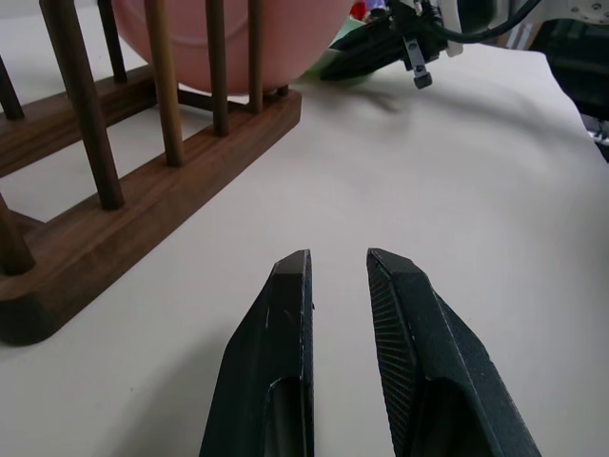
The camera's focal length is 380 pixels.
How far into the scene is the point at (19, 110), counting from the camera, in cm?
18.7 cm
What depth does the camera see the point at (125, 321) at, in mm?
120 mm
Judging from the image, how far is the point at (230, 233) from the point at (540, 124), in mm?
281 mm
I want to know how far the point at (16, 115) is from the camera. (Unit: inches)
7.4 in
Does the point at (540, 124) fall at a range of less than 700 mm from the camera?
yep
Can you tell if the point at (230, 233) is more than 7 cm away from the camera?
yep
